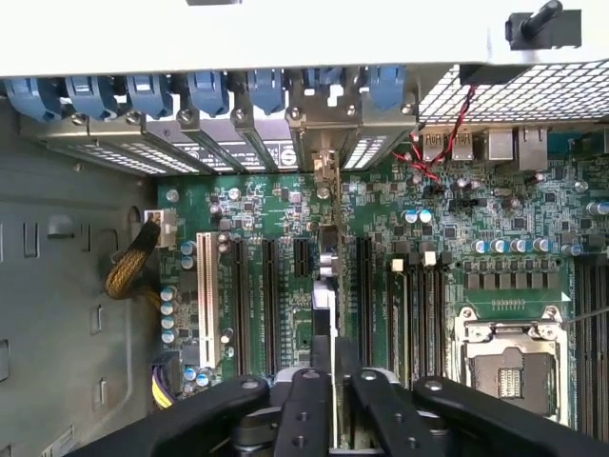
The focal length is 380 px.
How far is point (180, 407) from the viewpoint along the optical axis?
0.095m

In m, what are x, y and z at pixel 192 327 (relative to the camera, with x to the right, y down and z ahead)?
(-0.074, 0.063, 0.247)

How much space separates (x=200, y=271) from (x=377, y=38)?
0.587 ft

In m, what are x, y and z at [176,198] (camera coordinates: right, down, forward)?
(-0.084, -0.022, 0.246)

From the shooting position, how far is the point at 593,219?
0.244 metres

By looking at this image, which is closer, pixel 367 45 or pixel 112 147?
pixel 367 45

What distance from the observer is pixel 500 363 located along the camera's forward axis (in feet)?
0.801

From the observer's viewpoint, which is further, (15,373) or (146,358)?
(146,358)

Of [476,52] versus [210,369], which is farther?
[210,369]

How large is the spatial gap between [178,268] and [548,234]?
244 mm

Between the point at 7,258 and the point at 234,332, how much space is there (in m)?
0.138

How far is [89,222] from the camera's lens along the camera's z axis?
0.185 metres

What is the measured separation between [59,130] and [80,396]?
12.2 centimetres

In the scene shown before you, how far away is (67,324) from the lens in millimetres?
167

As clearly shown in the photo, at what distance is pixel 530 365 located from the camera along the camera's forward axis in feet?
0.801

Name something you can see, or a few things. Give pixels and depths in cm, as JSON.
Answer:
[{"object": "silver bracket", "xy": [324, 143], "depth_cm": 16.2}]

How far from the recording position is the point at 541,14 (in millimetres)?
94

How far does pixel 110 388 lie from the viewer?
0.201 metres
